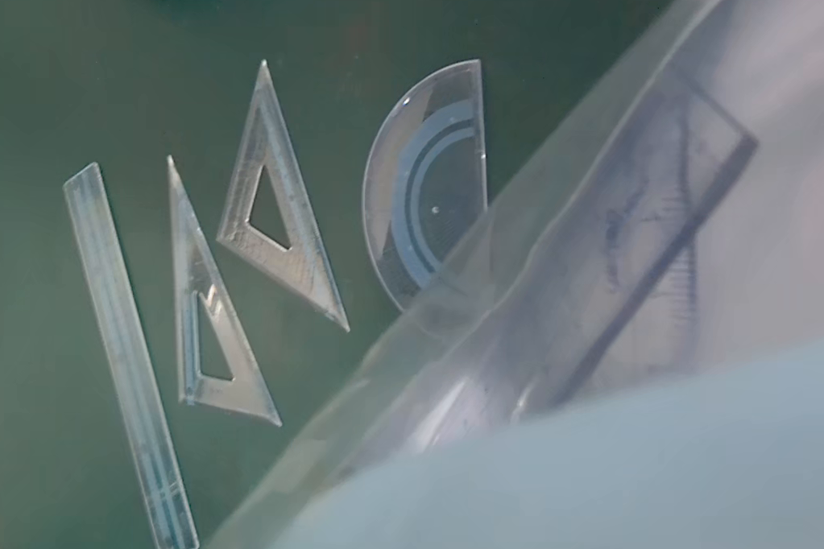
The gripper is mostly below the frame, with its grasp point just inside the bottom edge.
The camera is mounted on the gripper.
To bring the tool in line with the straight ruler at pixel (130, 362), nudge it left.
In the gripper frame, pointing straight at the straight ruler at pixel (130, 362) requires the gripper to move down.
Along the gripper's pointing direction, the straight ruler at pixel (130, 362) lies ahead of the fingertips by 179mm.
